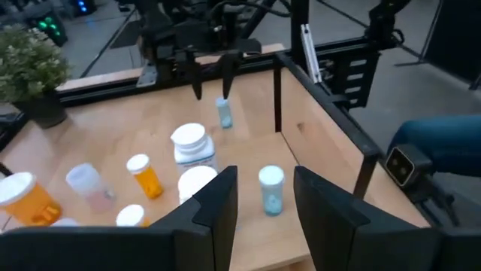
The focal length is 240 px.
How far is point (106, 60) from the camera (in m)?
3.167
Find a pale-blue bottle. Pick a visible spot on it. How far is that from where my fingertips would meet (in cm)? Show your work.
Where the fingertips would meet: at (264, 180), depth: about 11.0 cm
Pale-blue bottle: at (271, 190), depth: about 25.2 cm
Forward = object depth - fingertip depth = 25.2 - 11.0 = 14.2 cm
Right of the fingertips: about 2.0 cm
Down from the fingertips: about 3.6 cm
Total distance = sqrt(forward^2 + right^2 + down^2) = sqrt(14.2^2 + 2.0^2 + 3.6^2) = 14.8 cm
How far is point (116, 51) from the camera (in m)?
3.412
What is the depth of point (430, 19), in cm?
331.9
